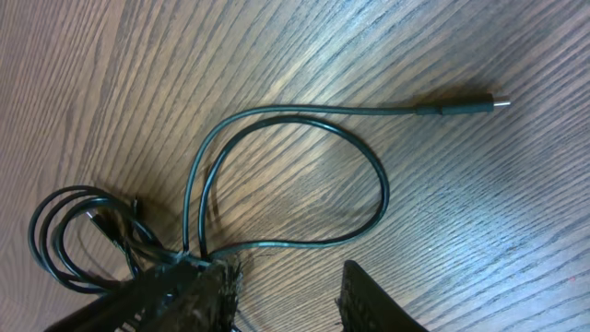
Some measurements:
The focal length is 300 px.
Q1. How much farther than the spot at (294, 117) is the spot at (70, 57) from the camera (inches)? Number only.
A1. 1.8

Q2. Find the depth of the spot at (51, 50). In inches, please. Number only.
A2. 9.2

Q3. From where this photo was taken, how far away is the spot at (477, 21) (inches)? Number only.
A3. 5.5

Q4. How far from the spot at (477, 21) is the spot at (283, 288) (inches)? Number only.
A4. 8.4

